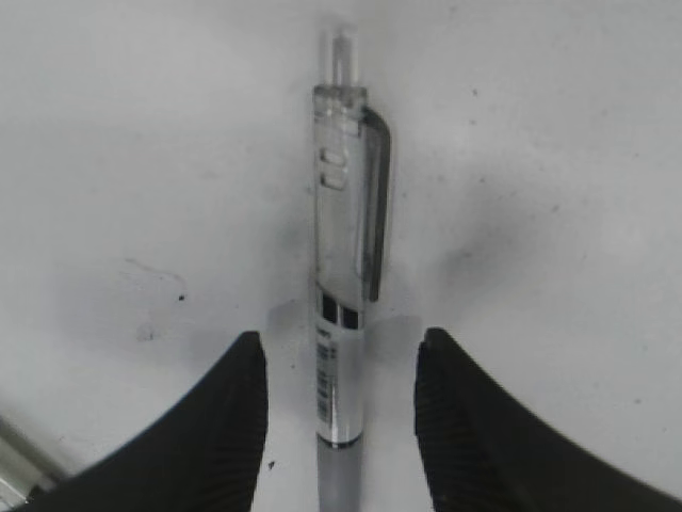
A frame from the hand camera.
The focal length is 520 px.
Distance of point (212, 148) from the lens in centimetres?
11.1 cm.

Estimate how far from the lens the pen at pixel (343, 267) is. Report lengths in centimetres.
11.2 cm.

Give me the range from the camera to point (599, 203). Report lengths in centimetres.
11.6 cm.

what's the real distance point (599, 203) to the pen at pixel (343, 267)
Report lengths in centimetres.
5.8 cm.

Determine whether point (79, 142) is positioned at a distance of less than 22 cm from the camera.
Yes.

Find the difference in distance from the camera, point (403, 191) versus point (444, 446). Report lengths in centimetres.
2.1 cm.

Point (390, 387) is how far from point (212, 148) in centimetres?
7.4 cm.

